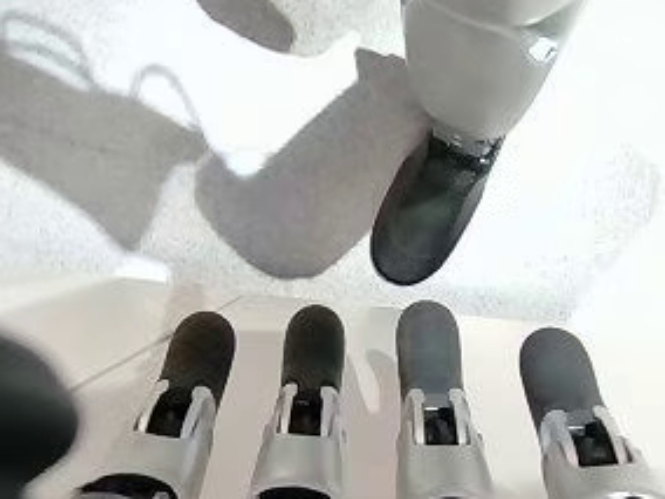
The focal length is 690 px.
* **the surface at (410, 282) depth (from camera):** 499mm
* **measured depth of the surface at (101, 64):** 516mm
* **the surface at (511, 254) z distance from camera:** 505mm
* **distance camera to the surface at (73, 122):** 516mm
